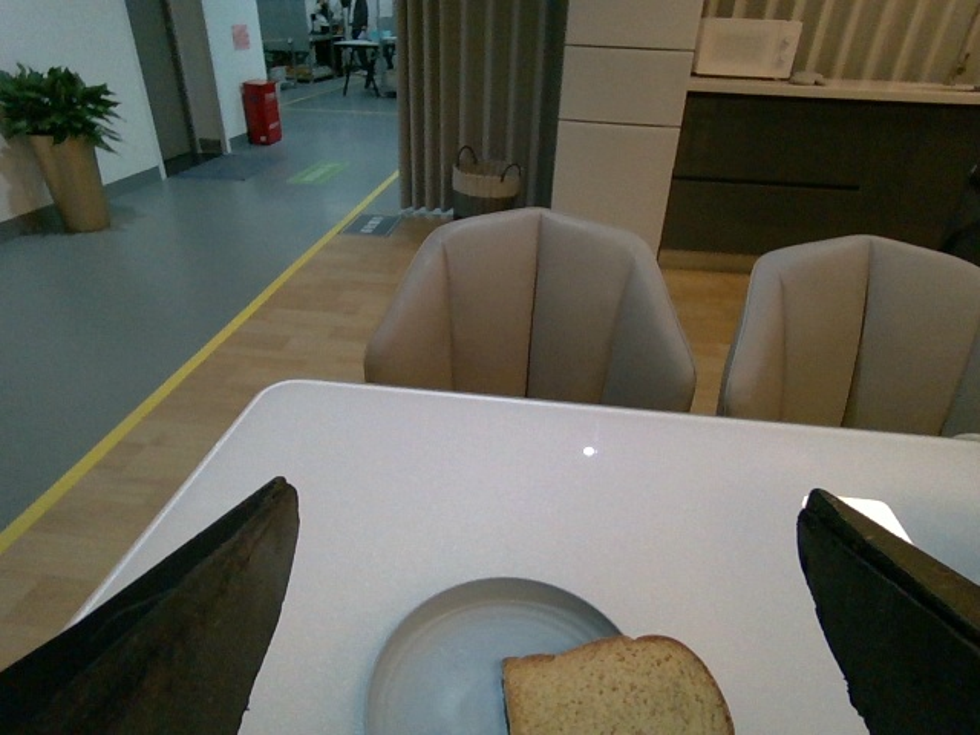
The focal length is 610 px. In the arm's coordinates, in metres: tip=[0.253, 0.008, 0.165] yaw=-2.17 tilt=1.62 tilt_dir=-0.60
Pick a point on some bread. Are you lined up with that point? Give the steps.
Bread: pixel (623, 685)
Spot straight below the gripper: below the picture
Gap right in the picture ≈ 0.092 m
Gap up in the picture ≈ 0.190 m
Picture right, in the arm's axes = (cos(yaw), sin(yaw)) = (cos(-2.17), sin(-2.17)) = (-0.564, -0.826)
Picture up, in the arm's axes = (-sin(yaw), cos(yaw)) = (0.826, -0.564)
Move = gap right × picture right + gap up × picture up = 0.092 × (-0.564, -0.826) + 0.190 × (0.826, -0.564) = (0.105, -0.183) m
Target = tip + move = (0.253, 0.008) + (0.105, -0.183) = (0.358, -0.175) m
Distance to move = √(0.105² + (-0.183)²) = 0.211 m
Lined up (within 0.02 m)? 0.211 ≥ 0.02, so no
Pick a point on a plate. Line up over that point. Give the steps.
Plate: pixel (437, 666)
Spot straight below the gripper: below the picture
Gap right in the picture ≈ -0.037 m
Gap up in the picture ≈ 0.228 m
Picture right, in the arm's axes = (cos(yaw), sin(yaw)) = (cos(-2.17), sin(-2.17)) = (-0.564, -0.826)
Picture up, in the arm's axes = (-sin(yaw), cos(yaw)) = (0.826, -0.564)
Move = gap right × picture right + gap up × picture up = -0.037 × (-0.564, -0.826) + 0.228 × (0.826, -0.564) = (0.209, -0.098) m
Target = tip + move = (0.253, 0.008) + (0.209, -0.098) = (0.462, -0.090) m
Distance to move = √(0.209² + (-0.098)²) = 0.231 m
Lined up already (within 0.02 m)? 0.231 ≥ 0.02, so no
